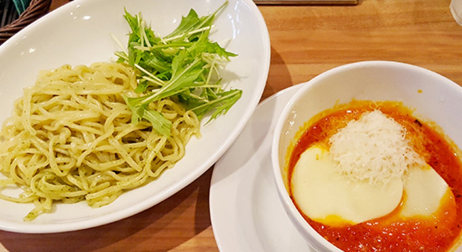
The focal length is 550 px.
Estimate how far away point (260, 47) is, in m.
0.44
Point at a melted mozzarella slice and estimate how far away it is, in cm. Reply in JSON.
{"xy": [339, 191], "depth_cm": 33.4}
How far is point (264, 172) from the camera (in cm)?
38.6
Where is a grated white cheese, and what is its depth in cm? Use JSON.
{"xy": [372, 149], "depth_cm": 33.8}
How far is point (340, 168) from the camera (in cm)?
33.8
